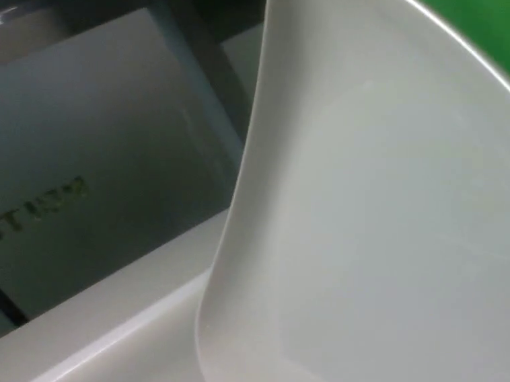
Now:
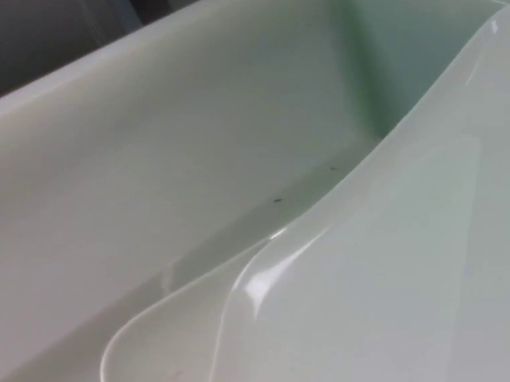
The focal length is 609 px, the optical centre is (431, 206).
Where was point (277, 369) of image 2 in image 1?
out of view
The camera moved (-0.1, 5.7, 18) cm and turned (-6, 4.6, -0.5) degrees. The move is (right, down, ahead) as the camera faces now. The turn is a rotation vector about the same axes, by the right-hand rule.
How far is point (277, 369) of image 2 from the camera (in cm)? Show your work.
In image 1: out of view, so can't triangulate
Depth ~ 30.8 cm
